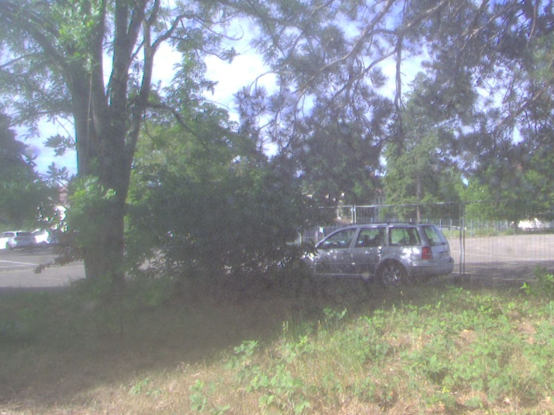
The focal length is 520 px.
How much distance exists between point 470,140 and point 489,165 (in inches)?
50.1

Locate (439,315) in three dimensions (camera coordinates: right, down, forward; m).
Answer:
(2.02, 1.29, 6.17)

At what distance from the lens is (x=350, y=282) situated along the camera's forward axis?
10627 mm

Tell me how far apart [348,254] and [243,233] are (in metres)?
3.66

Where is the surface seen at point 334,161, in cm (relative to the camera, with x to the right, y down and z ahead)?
(102, -77, 902)

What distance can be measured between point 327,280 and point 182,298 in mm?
2764

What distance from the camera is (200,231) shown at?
28.6 ft

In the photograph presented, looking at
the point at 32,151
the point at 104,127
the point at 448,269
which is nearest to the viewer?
the point at 32,151

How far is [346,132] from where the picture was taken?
848 cm

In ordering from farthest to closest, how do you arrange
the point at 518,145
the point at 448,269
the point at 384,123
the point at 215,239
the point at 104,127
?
the point at 518,145
the point at 448,269
the point at 215,239
the point at 384,123
the point at 104,127

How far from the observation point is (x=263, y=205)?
29.5 ft

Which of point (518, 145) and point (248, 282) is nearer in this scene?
point (248, 282)

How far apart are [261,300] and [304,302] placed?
897mm

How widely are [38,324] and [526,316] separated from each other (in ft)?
20.1

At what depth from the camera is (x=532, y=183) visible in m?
11.0

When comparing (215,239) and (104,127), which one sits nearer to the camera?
(104,127)

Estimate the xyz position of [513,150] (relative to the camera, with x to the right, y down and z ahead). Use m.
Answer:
(6.17, -1.46, 12.90)

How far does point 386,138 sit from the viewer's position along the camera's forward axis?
9807mm

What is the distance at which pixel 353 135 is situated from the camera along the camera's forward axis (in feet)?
29.3

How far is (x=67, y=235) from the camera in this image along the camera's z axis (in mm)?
6130

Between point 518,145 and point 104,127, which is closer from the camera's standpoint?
point 104,127

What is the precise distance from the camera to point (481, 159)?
13590mm

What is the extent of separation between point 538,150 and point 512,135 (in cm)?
152
